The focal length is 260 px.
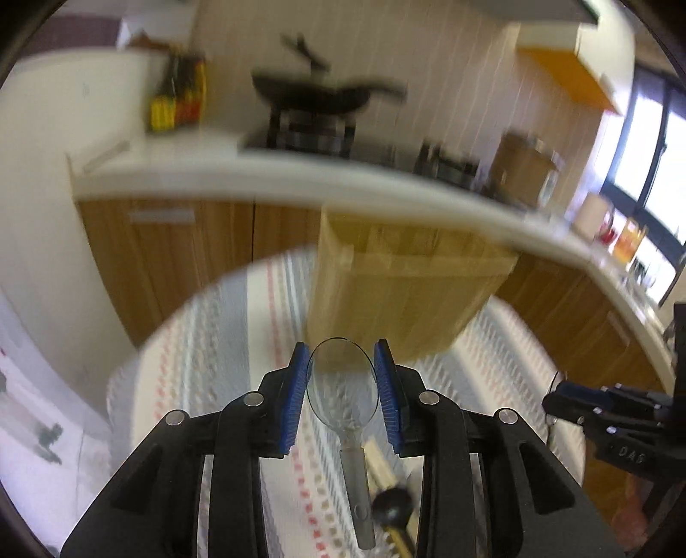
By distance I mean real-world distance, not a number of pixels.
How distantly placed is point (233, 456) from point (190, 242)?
0.469 metres

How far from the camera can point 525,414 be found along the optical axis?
0.820ft

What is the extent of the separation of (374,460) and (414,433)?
0.171 metres

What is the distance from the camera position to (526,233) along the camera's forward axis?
511 mm

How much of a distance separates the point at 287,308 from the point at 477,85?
3.697 feet

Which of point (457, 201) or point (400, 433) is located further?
point (457, 201)

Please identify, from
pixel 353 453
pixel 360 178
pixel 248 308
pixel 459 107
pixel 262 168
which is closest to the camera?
pixel 353 453

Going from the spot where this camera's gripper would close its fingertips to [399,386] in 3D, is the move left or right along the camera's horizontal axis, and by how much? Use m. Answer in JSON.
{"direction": "right", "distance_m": 0.020}

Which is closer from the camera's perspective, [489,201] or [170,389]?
[170,389]

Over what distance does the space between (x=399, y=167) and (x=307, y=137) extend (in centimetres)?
23.1

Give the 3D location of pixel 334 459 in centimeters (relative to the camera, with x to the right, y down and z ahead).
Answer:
(-0.7, 15.1, 19.3)

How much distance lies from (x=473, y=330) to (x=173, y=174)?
20.43 inches

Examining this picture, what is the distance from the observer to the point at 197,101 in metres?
0.554

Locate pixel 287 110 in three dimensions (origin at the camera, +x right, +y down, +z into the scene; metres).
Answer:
(-0.131, -0.407, 0.511)

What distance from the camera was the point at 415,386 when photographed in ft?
0.283

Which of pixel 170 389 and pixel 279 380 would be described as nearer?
pixel 279 380

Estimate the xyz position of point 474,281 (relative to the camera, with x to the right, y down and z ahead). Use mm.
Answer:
(118, -2, 215)

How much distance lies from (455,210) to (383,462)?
0.431 m

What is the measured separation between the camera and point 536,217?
67.7 centimetres

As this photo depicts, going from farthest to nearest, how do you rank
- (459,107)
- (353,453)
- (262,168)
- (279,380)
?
(459,107) > (262,168) > (353,453) > (279,380)

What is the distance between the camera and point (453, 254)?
0.277 meters

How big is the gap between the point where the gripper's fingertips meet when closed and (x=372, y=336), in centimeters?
10.6

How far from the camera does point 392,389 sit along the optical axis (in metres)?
0.086

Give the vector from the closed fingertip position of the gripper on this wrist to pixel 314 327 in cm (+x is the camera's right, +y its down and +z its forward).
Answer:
(-2.6, 0.5, 11.2)

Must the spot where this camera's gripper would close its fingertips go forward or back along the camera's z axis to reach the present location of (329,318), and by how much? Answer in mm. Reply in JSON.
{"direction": "forward", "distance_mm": 77}

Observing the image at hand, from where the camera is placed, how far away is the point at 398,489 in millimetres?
160

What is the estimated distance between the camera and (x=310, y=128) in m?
0.569
